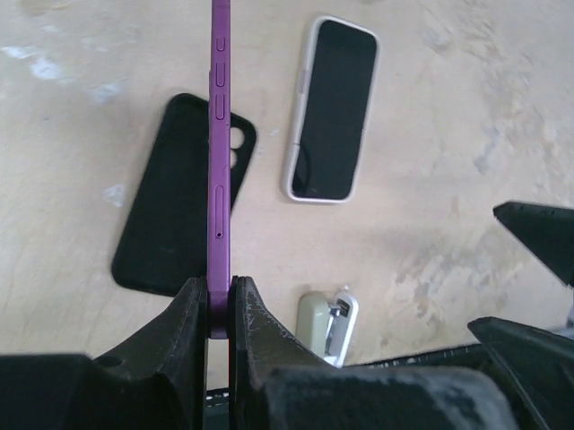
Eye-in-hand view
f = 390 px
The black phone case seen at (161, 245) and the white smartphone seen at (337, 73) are 202 mm apart.
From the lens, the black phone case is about 300 mm away.
